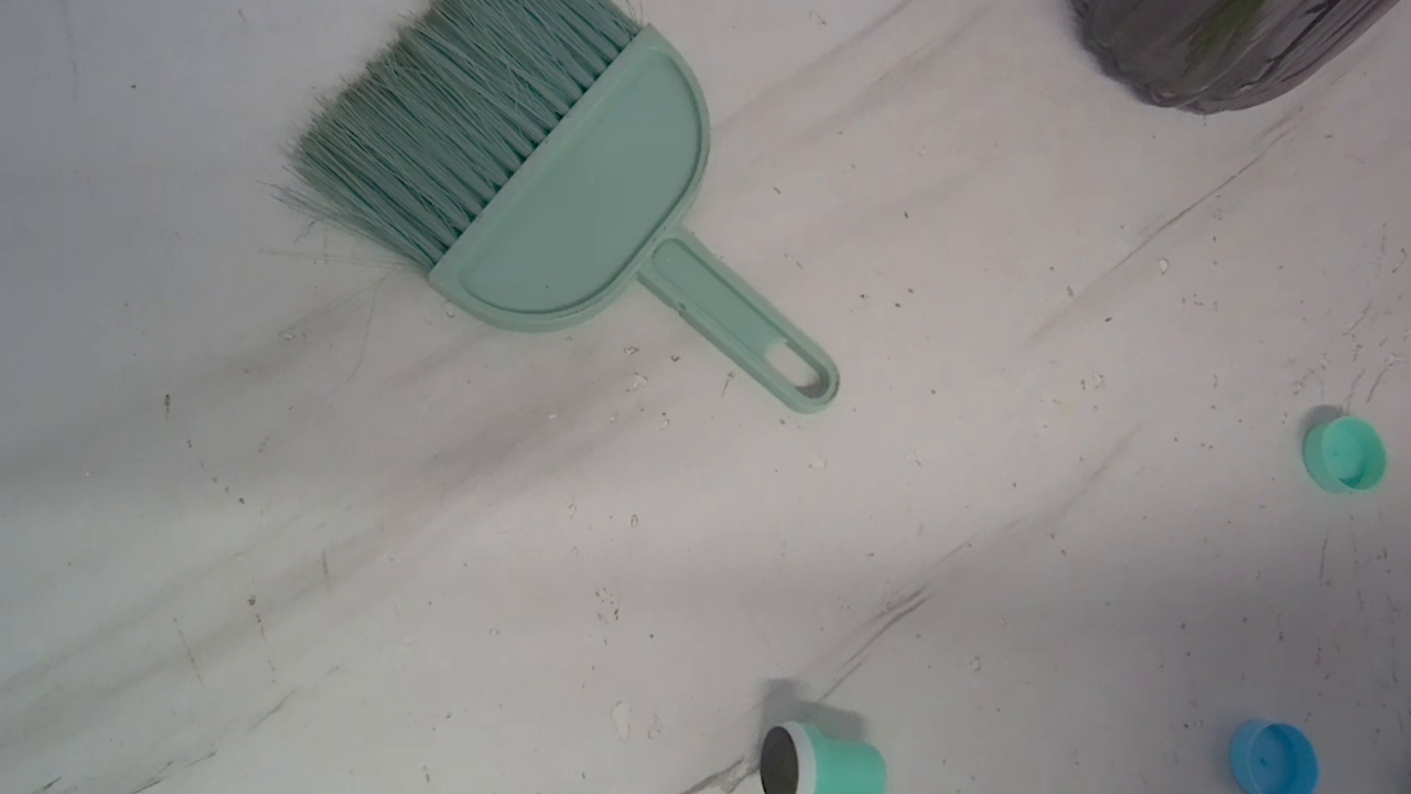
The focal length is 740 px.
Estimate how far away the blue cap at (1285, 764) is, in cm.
26.6
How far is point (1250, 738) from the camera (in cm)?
25.8
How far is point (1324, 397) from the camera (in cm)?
28.7
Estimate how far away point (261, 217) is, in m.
0.257
